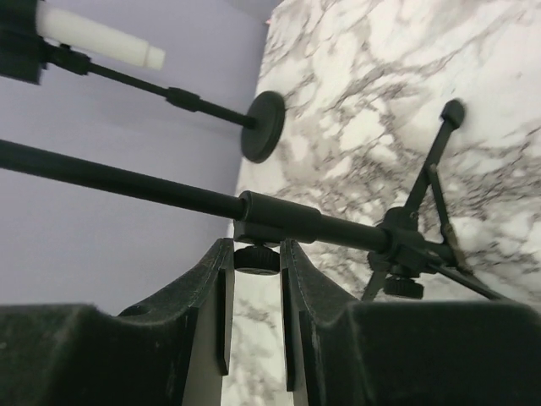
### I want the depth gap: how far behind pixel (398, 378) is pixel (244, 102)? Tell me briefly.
Along the optical axis, pixel (244, 102) is offset behind pixel (398, 378) by 566 mm.

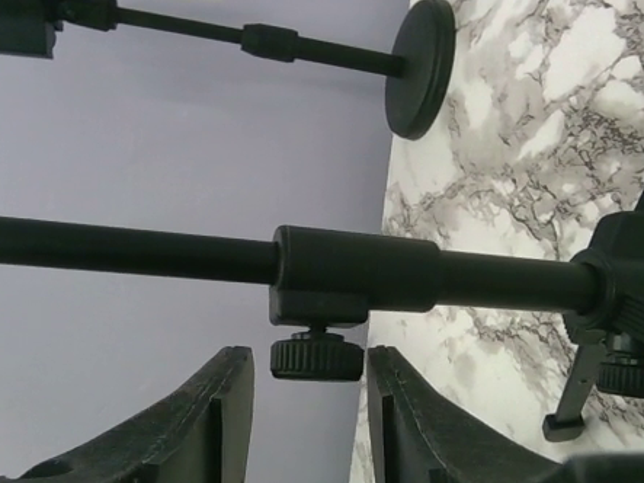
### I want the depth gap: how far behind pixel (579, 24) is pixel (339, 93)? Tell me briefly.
Along the optical axis, pixel (339, 93) is offset behind pixel (579, 24) by 283 mm.

